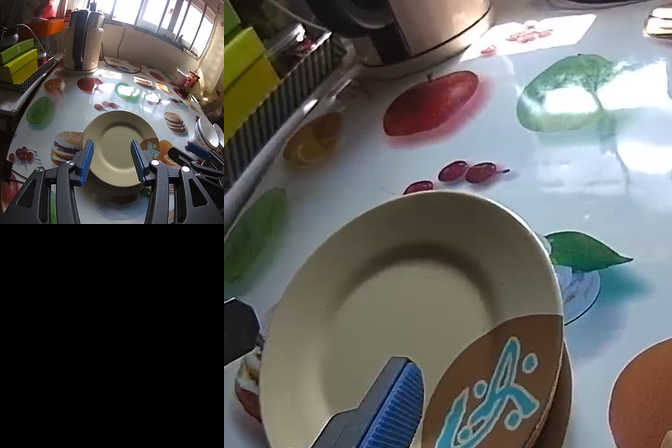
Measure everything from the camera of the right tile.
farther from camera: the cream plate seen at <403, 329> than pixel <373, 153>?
No.

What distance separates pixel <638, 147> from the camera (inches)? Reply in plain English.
From where the picture was taken, pixel <638, 147> is about 9.8 inches away.

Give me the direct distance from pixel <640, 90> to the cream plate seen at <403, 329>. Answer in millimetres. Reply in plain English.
A string stretched from pixel <640, 90> to the cream plate seen at <403, 329> would measure 208 millimetres.

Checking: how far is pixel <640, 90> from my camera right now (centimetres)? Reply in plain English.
From the lens, pixel <640, 90> is about 28.1 centimetres away.

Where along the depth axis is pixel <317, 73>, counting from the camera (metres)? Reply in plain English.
Relative to the camera, pixel <317, 73> sits at a depth of 0.531 metres.

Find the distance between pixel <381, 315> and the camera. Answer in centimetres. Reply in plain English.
The z-distance from the camera to pixel <381, 315> is 21.3 centimetres.

